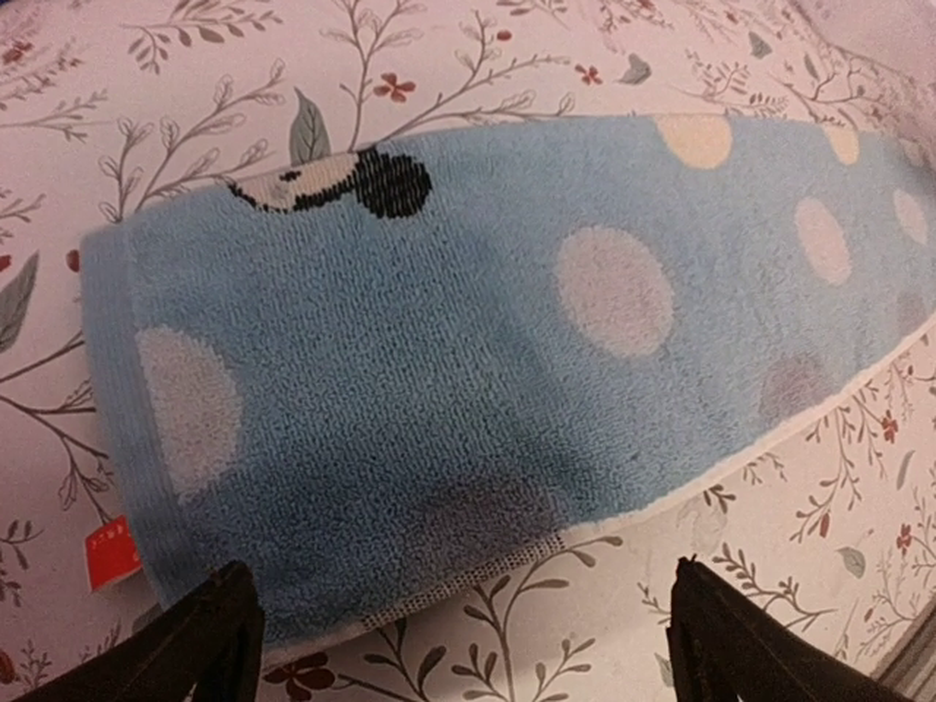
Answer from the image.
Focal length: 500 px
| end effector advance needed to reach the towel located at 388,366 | 4.6 cm. |
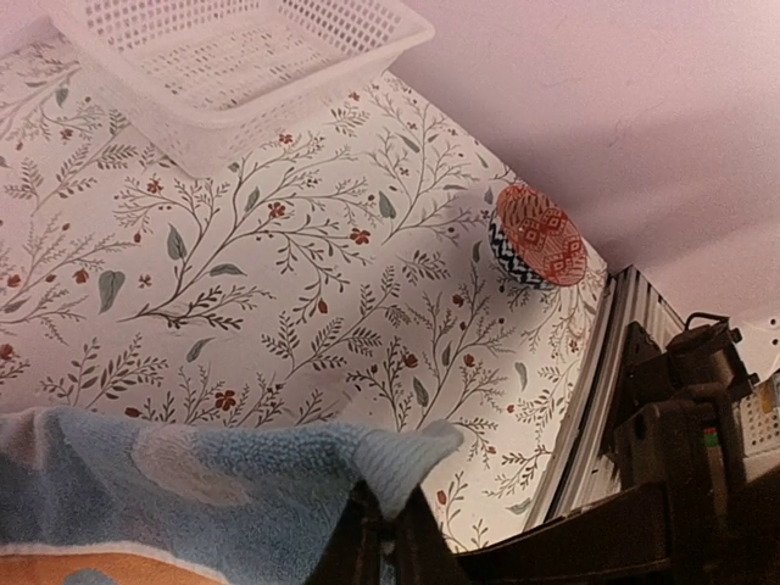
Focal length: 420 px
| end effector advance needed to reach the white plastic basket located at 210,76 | 37.2 cm. |
